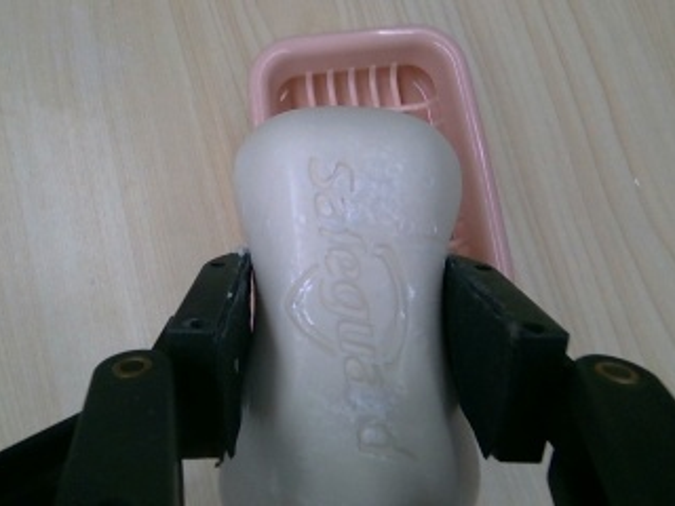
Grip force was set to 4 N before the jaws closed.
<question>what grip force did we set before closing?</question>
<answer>4 N</answer>
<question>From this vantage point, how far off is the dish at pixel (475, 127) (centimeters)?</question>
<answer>Around 17.6 centimetres.</answer>
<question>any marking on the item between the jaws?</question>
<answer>It has the word Safeguard pressed into its surface.</answer>
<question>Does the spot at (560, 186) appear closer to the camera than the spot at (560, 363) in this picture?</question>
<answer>No.</answer>
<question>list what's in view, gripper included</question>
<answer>Bar of soap, pink soap dish, black gripper jaws</answer>
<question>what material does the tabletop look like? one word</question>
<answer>Wood</answer>
